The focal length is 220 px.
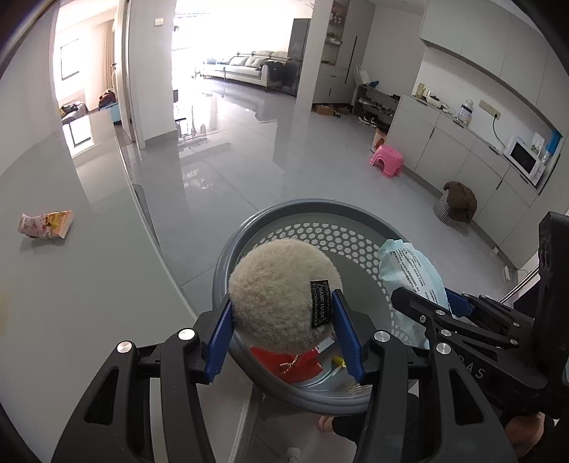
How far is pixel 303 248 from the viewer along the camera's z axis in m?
0.120

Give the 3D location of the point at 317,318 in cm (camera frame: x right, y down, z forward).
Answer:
(1.6, 4.0, 10.4)

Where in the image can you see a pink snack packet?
(44, 224)

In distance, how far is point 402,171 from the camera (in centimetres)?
203.9

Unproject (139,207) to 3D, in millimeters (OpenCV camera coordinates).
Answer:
(-174, -37, 219)

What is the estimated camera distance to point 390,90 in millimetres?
2724

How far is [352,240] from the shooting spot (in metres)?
0.326

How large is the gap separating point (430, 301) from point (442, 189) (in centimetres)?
227.6

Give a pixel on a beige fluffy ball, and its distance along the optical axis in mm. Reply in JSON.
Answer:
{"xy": [281, 296], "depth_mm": 103}

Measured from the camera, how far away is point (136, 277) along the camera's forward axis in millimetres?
162

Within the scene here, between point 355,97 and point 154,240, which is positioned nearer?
point 154,240

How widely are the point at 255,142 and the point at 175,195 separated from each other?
1.008 m

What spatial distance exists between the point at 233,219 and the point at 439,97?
2.326 meters

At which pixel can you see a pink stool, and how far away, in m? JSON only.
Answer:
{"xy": [388, 160], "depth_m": 1.842}

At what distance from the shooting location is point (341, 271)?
35.8 centimetres

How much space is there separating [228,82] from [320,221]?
5.570 m

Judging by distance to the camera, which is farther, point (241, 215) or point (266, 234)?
point (241, 215)

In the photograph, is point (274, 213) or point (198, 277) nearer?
point (274, 213)

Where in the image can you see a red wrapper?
(295,363)

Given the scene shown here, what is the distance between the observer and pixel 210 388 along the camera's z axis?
118mm

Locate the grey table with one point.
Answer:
[71,285]

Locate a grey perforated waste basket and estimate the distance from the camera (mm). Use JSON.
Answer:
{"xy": [320, 232], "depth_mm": 326}

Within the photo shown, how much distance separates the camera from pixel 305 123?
2541mm
